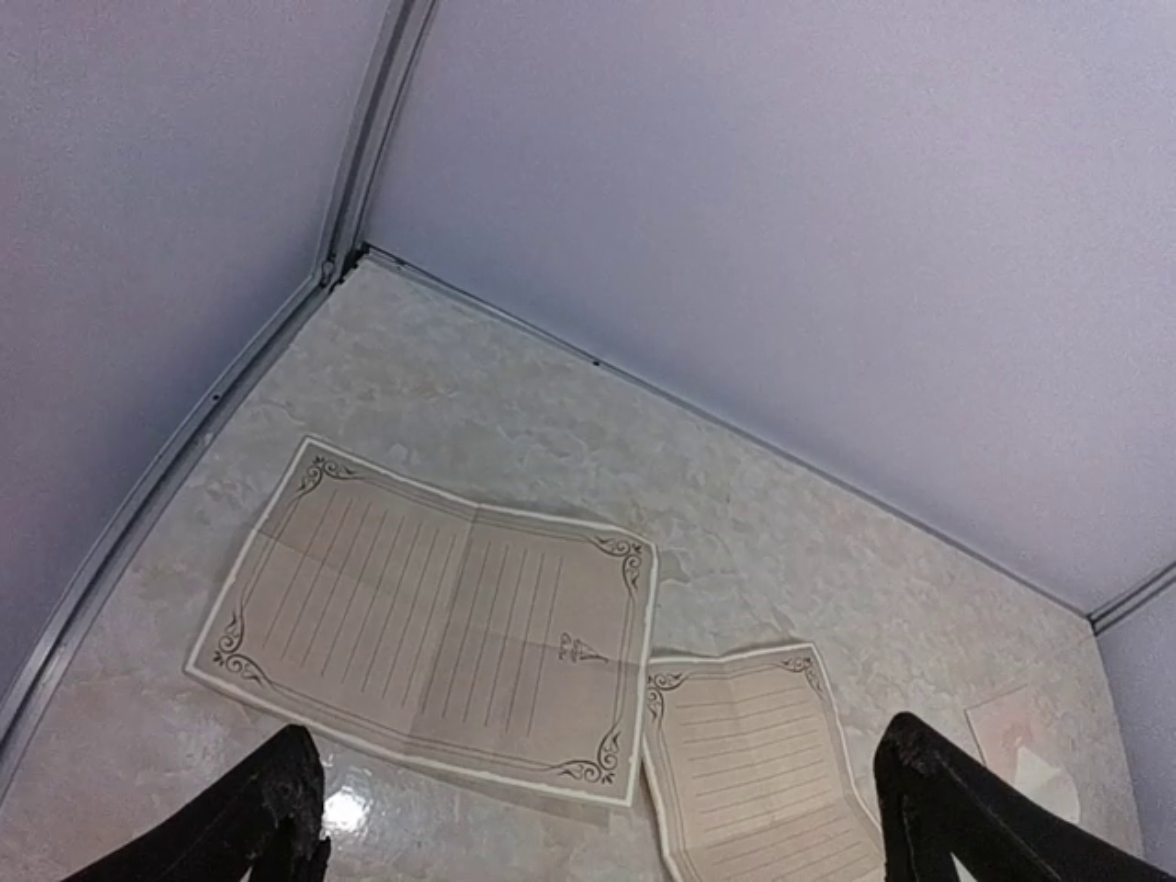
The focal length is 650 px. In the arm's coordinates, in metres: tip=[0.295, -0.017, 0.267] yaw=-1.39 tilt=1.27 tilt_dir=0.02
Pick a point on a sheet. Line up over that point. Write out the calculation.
Sheet: at (418, 623)
Spot straight below the gripper: (368, 875)
Offset right in the image ≈ 0.010 m
Offset up in the image ≈ 0.152 m
Image right, in the arm's axes = (cos(yaw), sin(yaw)) = (cos(-1.39), sin(-1.39)) = (0.180, -0.984)
Image up, in the arm's axes = (-sin(yaw), cos(yaw)) = (0.984, 0.180)
Move = offset right × image right + offset up × image up = 0.010 × (0.180, -0.984) + 0.152 × (0.984, 0.180) = (0.151, 0.018) m
New position = tip + move = (0.295, -0.017) + (0.151, 0.018) = (0.446, 0.001) m
Distance to move = √(0.151² + 0.018²) = 0.152 m
Lined up to begin with (within 0.02 m)? 0.152 ≥ 0.02, so no
